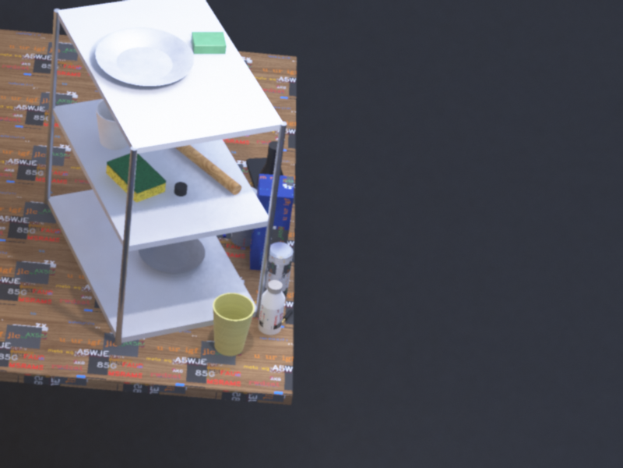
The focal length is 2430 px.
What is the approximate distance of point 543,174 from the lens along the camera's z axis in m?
6.990

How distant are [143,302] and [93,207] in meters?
0.326

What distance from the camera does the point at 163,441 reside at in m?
5.991

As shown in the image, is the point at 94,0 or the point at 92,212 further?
the point at 94,0

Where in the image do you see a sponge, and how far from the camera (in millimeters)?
[143, 177], 4989 millimeters

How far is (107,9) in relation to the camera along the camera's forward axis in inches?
198.86

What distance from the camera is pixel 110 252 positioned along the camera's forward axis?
5.228 m

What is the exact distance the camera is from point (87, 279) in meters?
5.161

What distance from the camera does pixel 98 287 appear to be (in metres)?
5.137

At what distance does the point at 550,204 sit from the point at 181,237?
219.0cm

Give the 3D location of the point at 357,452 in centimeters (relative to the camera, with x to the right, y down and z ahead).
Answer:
(11.3, 54.2, 603.7)

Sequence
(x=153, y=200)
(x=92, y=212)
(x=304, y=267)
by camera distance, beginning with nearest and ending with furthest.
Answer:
(x=153, y=200) < (x=92, y=212) < (x=304, y=267)

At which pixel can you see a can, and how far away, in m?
(279, 265), 5.108 m

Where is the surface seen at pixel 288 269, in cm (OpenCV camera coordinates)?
(-4.9, 7.5, 512.8)

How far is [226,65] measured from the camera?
16.233 ft

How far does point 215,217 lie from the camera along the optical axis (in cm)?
496.5

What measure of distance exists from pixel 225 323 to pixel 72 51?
110.7 centimetres

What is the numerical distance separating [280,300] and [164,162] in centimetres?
37.8
